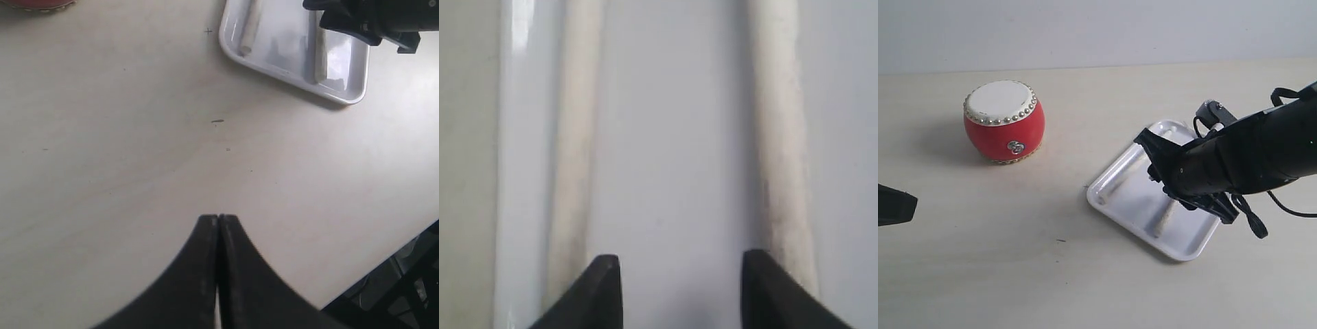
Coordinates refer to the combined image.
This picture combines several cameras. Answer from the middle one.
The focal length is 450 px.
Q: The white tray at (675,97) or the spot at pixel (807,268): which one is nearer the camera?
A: The spot at pixel (807,268)
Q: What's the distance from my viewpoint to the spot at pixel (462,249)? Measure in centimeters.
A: ~22.4 centimeters
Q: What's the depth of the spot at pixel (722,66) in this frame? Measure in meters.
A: ~0.149 meters
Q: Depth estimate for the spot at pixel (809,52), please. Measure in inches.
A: ~5.4 inches
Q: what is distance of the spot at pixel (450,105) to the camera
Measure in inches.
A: ~8.9 inches
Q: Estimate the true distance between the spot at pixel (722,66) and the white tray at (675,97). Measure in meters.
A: ~0.020 meters
